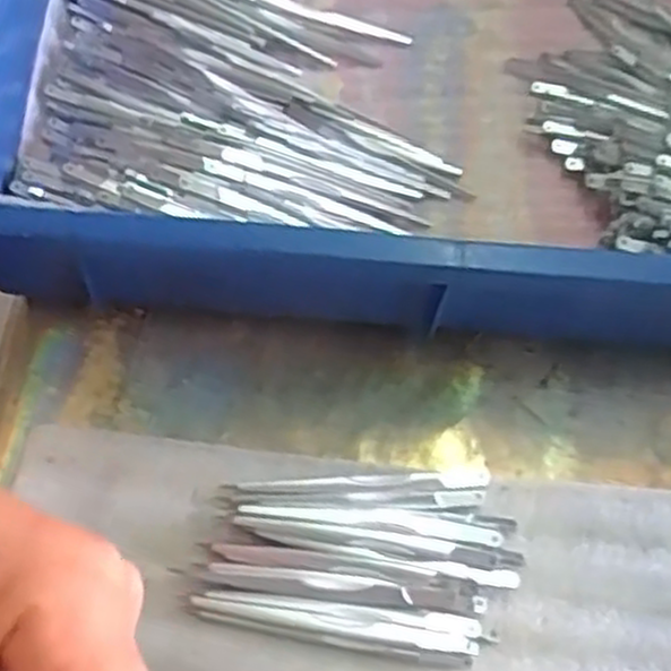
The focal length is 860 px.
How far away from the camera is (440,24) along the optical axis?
494 millimetres

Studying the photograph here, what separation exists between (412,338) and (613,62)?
0.20 metres

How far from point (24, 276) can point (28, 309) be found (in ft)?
0.10

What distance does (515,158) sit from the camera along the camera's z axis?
447 mm

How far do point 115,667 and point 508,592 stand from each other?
204mm

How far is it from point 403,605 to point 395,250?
0.438 feet

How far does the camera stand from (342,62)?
1.542 ft

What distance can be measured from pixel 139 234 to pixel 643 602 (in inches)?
9.50

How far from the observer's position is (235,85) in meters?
0.44

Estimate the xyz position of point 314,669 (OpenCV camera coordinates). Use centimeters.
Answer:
(-0.9, 12.5, 31.5)

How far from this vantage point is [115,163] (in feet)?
1.33

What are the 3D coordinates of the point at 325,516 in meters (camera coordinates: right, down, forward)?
(-0.005, 0.073, 0.340)

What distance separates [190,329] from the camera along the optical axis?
1.291ft

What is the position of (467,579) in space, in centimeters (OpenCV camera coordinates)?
(5.0, 9.4, 33.0)

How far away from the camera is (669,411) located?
0.39m

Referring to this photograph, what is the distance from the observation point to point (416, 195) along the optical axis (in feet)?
1.40

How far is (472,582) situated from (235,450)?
110mm

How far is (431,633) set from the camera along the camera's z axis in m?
0.32
